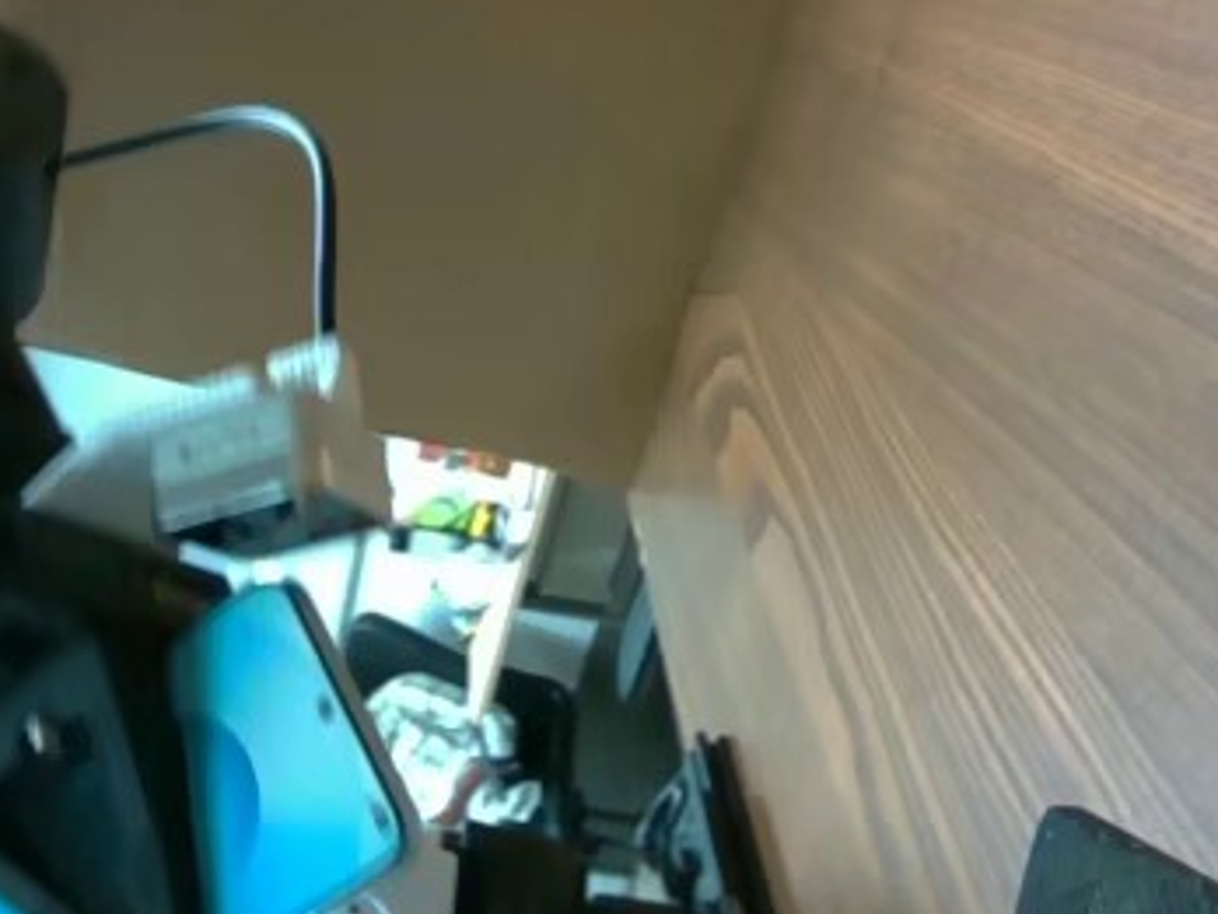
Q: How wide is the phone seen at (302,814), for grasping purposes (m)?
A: Approximately 0.040 m.
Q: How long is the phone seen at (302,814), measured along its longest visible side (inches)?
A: Approximately 2.5 in.
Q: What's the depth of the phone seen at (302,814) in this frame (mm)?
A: Approximately 224 mm.
